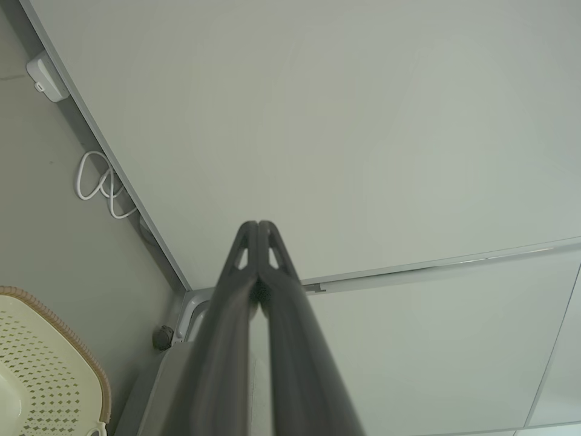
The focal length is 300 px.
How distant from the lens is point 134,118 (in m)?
0.642

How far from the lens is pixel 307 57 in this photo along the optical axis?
0.585m

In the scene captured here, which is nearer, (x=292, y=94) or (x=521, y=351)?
(x=292, y=94)

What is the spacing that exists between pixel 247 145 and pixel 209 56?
20.1 centimetres

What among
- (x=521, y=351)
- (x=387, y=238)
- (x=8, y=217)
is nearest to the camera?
(x=8, y=217)

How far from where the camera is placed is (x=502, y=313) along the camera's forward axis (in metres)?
1.005

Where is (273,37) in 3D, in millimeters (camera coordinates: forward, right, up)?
(564, -32, 352)

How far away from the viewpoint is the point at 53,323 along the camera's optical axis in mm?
382

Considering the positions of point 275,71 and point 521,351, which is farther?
point 521,351

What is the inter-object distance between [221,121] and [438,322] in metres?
0.948

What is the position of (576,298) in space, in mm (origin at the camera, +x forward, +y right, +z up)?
(947, 878, -249)

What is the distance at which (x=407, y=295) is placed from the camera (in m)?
0.971

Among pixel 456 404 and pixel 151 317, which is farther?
pixel 456 404

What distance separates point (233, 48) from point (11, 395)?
72.3cm

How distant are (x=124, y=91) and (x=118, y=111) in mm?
51

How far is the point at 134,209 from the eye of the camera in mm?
845

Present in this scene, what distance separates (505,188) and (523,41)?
33.5 centimetres

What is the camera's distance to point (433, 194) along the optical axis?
772mm

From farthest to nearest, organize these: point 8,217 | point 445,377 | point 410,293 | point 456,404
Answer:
point 456,404 > point 445,377 > point 410,293 > point 8,217

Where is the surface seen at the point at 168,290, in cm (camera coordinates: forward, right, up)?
(97.4, -41.1, -24.5)

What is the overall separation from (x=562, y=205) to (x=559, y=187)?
62 mm

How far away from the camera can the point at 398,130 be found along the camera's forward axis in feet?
2.219

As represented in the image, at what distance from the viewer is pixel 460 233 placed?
84.2 cm
